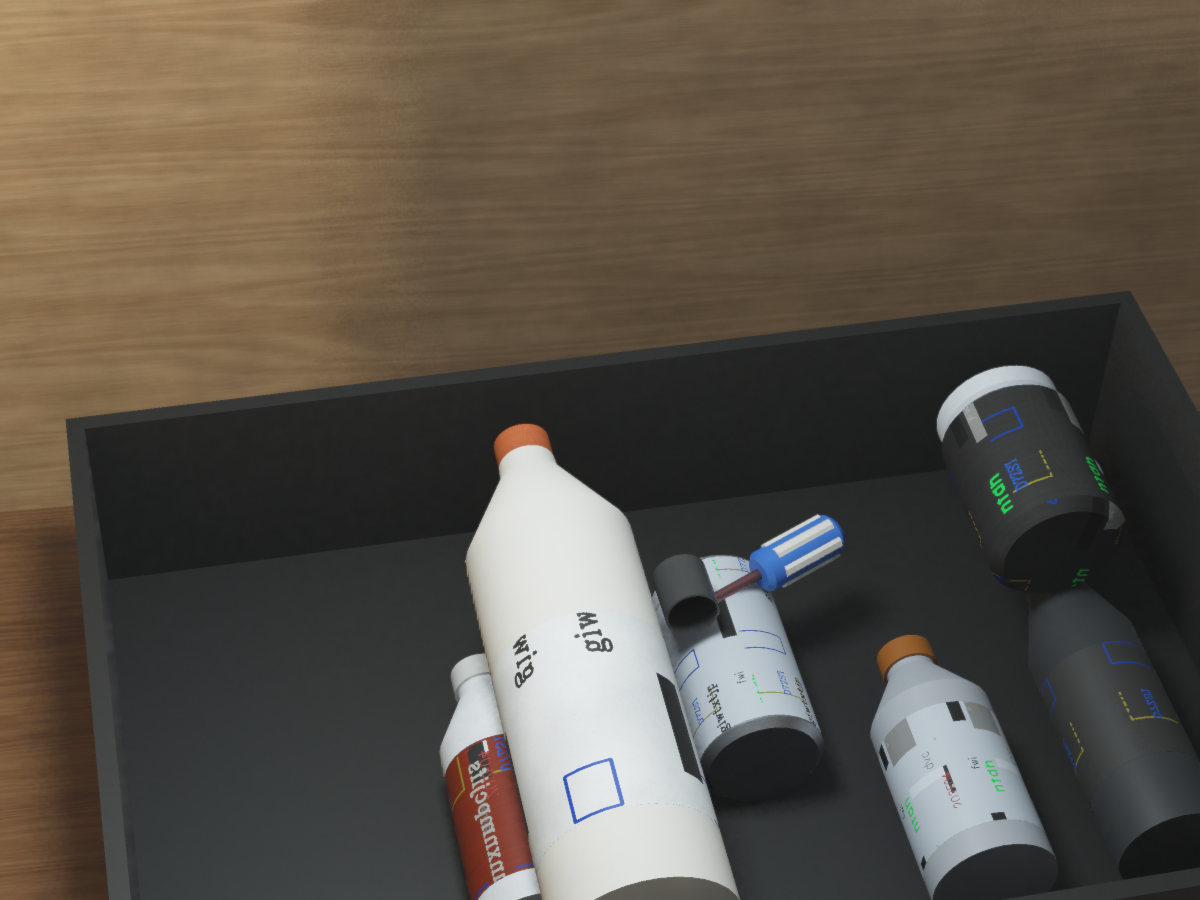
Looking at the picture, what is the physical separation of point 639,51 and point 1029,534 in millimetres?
532

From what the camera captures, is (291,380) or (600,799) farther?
(291,380)

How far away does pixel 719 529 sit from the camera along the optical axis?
1.45 meters

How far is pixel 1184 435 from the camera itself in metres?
1.36

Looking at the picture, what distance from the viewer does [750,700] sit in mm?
1275

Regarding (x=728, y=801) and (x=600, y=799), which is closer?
(x=600, y=799)

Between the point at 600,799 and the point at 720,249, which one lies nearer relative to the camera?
the point at 600,799

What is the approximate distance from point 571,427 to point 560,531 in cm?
16.4

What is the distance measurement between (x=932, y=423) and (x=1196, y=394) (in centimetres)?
61.3

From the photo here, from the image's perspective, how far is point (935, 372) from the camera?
1.44 metres

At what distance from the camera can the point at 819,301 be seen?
1877mm

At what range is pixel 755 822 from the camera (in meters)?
1.30

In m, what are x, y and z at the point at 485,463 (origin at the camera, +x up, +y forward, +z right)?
(-0.008, 1.410, -0.064)

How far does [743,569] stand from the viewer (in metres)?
1.34

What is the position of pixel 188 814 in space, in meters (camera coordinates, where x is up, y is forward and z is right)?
(-0.188, 1.294, -0.212)

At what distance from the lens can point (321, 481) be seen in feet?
4.57

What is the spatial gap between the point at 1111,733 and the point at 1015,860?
97 millimetres

